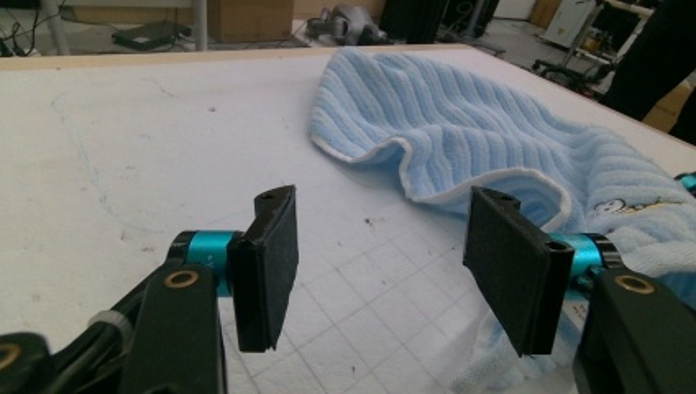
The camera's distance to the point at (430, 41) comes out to 149 cm.
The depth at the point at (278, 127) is 28 cm.
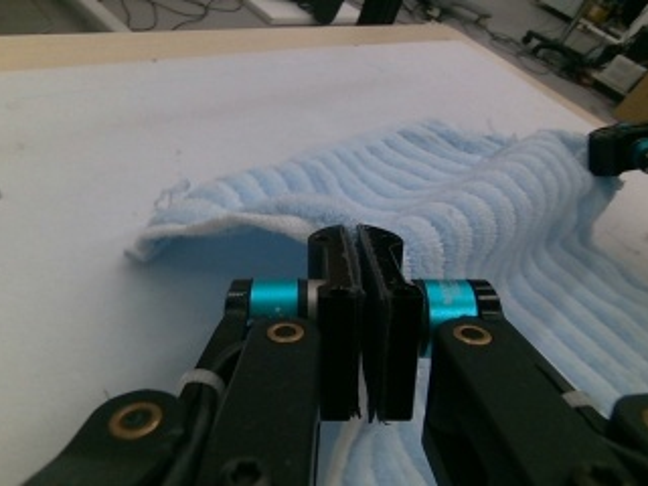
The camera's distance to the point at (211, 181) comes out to 22 cm.
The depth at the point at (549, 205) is 23 cm.
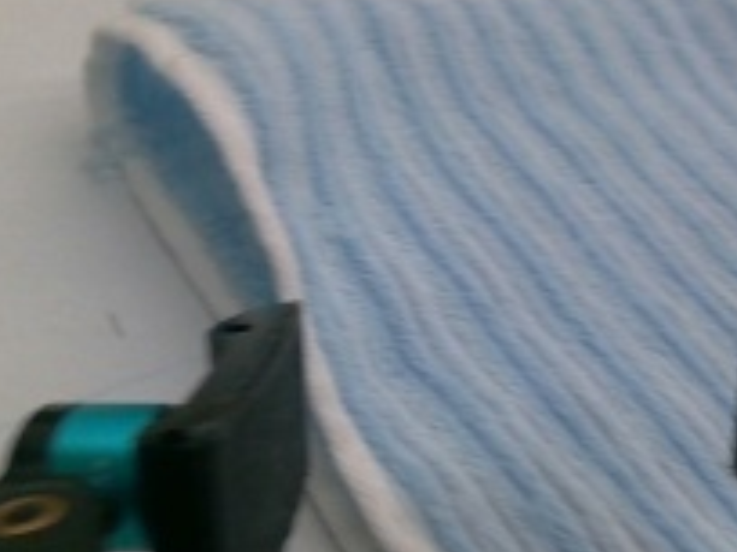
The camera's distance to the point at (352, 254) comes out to 17 cm.
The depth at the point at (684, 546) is 14 cm.
